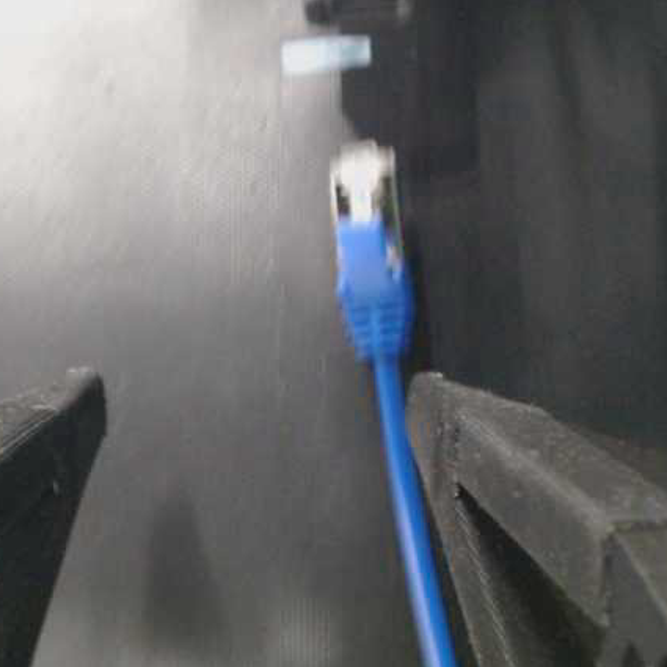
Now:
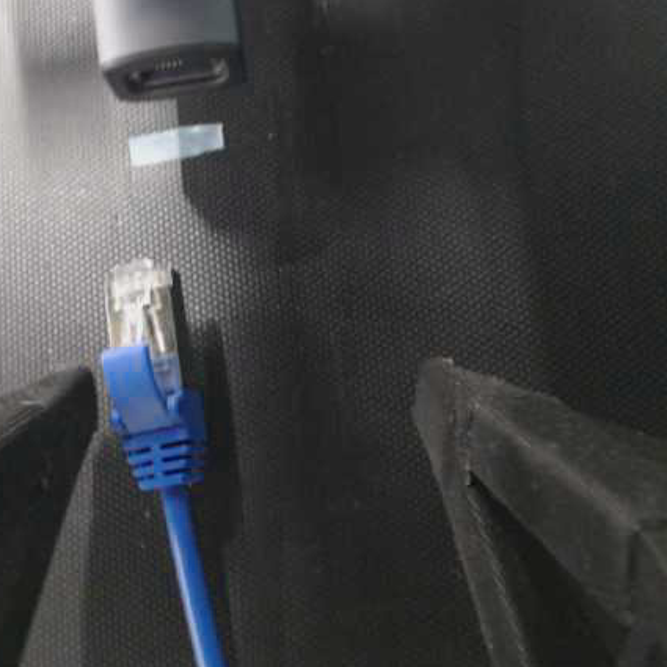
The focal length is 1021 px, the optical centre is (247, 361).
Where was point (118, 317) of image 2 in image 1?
moved
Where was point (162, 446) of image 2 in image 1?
moved
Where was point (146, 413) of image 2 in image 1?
moved
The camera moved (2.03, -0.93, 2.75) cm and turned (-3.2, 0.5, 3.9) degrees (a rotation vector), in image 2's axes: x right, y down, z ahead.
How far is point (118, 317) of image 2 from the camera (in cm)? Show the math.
Same point in image 1: it moved, so can't triangulate
Estimated depth ≈ 14.7 cm
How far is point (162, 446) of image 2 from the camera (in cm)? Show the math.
Same point in image 1: it moved, so can't triangulate
Estimated depth ≈ 14.4 cm
